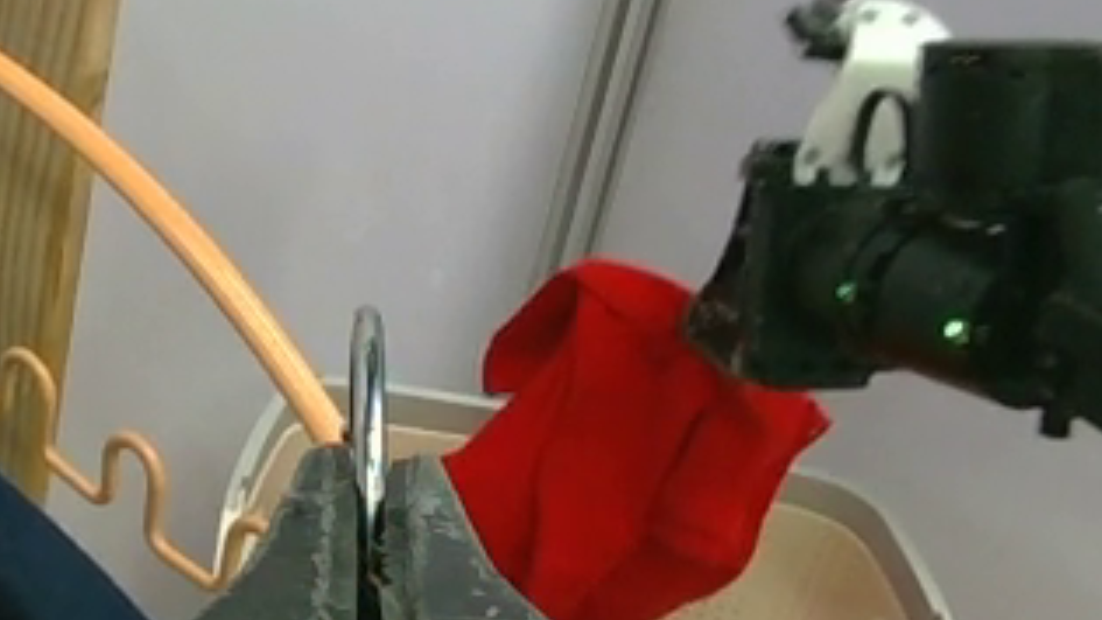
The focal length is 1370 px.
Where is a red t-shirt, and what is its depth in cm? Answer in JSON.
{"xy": [638, 464], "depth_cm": 64.5}
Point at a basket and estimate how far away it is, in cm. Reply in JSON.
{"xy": [886, 597], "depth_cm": 76.2}
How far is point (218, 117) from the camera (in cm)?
73.7
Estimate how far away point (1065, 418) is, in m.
0.414
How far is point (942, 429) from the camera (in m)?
0.791
